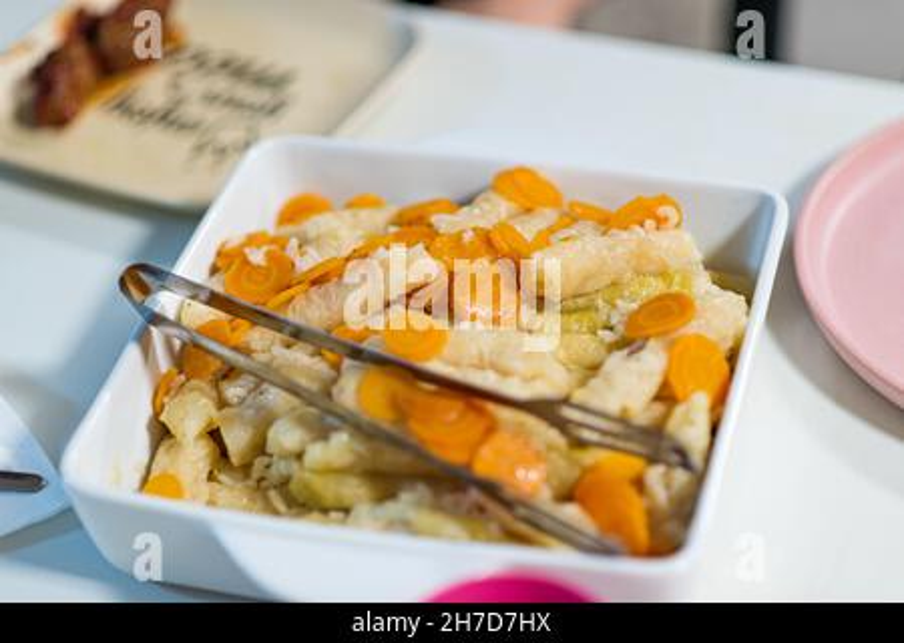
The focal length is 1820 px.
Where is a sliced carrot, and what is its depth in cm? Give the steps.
Position in the image: (615, 509)
Endpoints: (585, 473), (647, 551)
Apparent size = √((647 - 585)² + (551 - 473)²) = 100 px
Real size ≈ 3.3 cm
Distance from the camera = focal length × real size / apparent size = 1820 × 3.3 / 100 = 60.1 cm
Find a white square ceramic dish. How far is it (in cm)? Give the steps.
Position in the image: (382, 553)
Endpoints: (81, 517), (780, 246)
Apparent size = √((780 - 81)² + (517 - 246)²) = 750 px
Real size ≈ 25.9 cm
Distance from the camera = focal length × real size / apparent size = 1820 × 25.9 / 750 = 62.9 cm
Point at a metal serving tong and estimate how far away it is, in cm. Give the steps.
Position in the image: (553, 412)
Endpoints: (119, 284), (690, 469)
Apparent size = √((690 - 119)² + (469 - 284)²) = 600 px
Real size ≈ 20.2 cm
Distance from the camera = focal length × real size / apparent size = 1820 × 20.2 / 600 = 61.3 cm
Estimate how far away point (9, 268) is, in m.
0.82
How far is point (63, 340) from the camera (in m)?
0.78
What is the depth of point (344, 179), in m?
0.79
